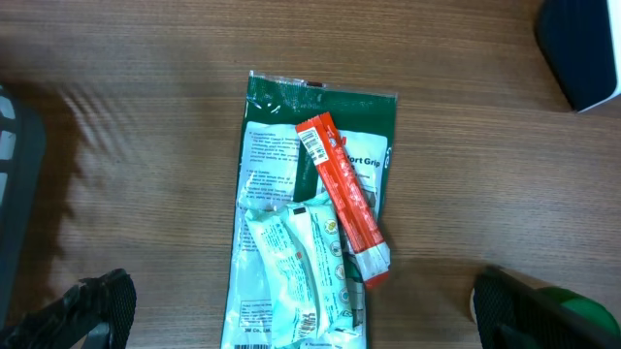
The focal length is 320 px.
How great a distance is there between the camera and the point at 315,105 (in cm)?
29.0

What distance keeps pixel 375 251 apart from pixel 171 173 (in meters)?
0.197

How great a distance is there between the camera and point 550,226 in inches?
12.33

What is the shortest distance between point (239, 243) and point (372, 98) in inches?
7.16

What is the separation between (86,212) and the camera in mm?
284

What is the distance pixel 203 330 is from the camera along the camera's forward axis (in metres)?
0.287

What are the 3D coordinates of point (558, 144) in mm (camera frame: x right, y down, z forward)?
(251, -31, 317)

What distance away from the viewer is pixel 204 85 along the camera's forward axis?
29.5 cm

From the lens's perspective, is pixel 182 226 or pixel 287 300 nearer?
pixel 287 300

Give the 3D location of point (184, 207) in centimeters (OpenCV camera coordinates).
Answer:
(-11.7, 3.0, 29.0)

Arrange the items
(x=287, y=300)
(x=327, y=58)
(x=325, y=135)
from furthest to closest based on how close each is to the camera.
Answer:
(x=327, y=58), (x=325, y=135), (x=287, y=300)

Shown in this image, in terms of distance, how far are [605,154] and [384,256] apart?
263mm

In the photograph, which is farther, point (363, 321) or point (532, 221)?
point (532, 221)

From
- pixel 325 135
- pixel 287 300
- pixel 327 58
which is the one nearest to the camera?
pixel 287 300

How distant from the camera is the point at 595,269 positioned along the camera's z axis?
12.40 inches

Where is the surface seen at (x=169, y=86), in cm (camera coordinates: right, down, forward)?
(-13.3, -8.3, 29.3)

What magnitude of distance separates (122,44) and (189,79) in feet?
0.232

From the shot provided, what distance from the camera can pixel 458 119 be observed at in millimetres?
310

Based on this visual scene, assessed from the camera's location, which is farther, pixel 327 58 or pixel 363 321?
pixel 327 58

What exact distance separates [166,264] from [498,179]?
1.078 ft

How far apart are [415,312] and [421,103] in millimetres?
203

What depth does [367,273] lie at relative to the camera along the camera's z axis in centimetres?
26.7

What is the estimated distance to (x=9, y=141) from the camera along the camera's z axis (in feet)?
0.773
